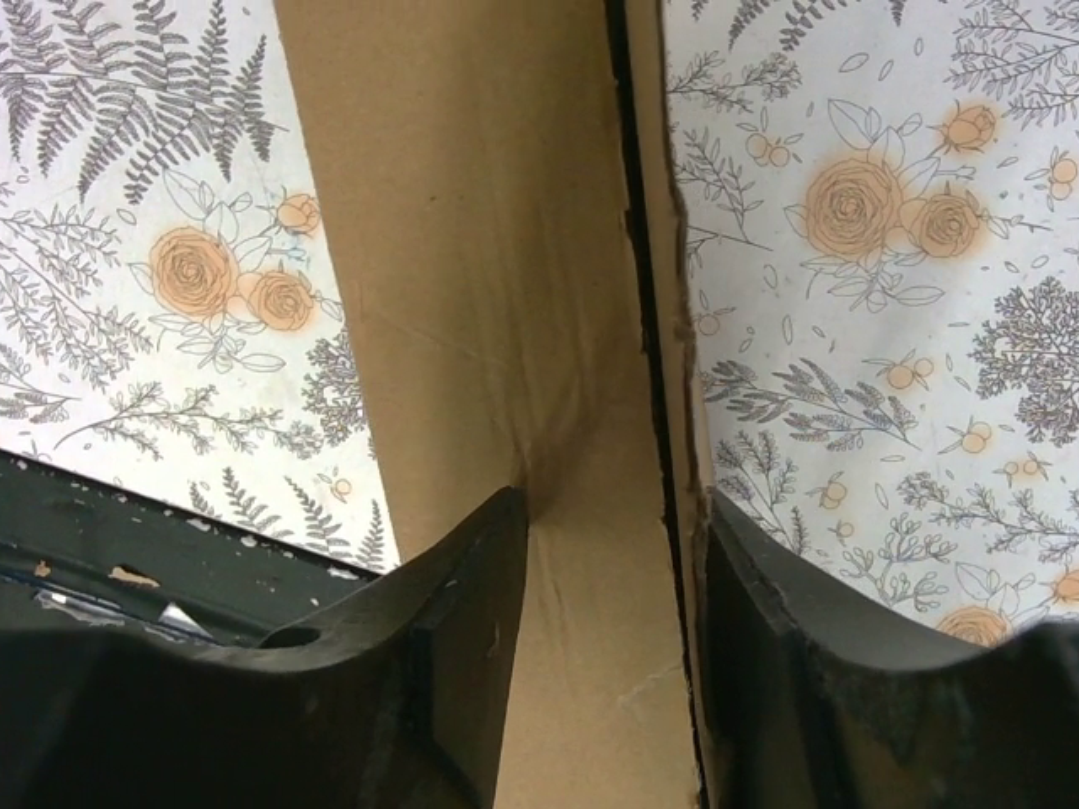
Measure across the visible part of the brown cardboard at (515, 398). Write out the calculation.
Actual size ≈ 5.5 cm
Edge pixels: (371, 417), (646, 382)
Size in pixels = √((646 − 371)² + (417 − 382)²) = 277 px
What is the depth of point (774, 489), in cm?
34.1
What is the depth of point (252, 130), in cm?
30.6
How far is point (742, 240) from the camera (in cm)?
31.3
